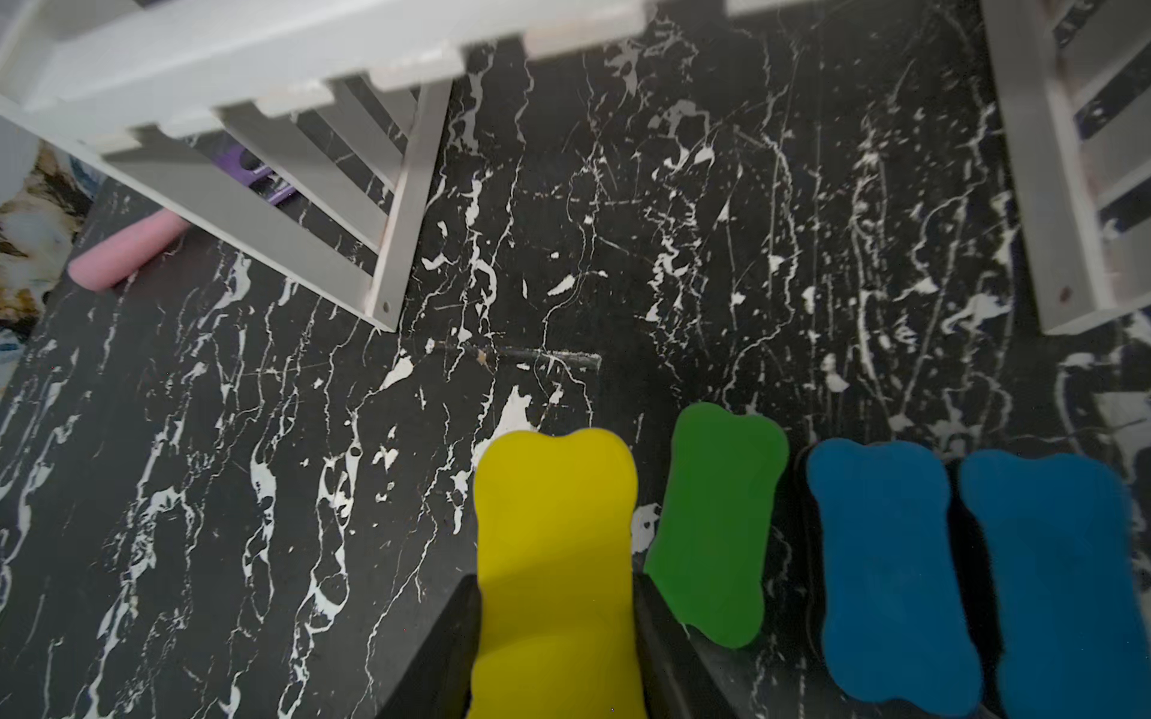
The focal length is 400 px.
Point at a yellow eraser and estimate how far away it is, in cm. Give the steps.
Position in the image: (555, 561)
Endpoints: (477, 573), (632, 573)
Apparent size = 632 - 477 = 155 px
Actual size ≈ 3.2 cm
Distance from the camera = focal length × actual size / apparent size = 400 × 3.2 / 155 = 8.3 cm
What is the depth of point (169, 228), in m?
0.308
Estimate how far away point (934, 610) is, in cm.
11.8
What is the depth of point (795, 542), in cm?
14.8
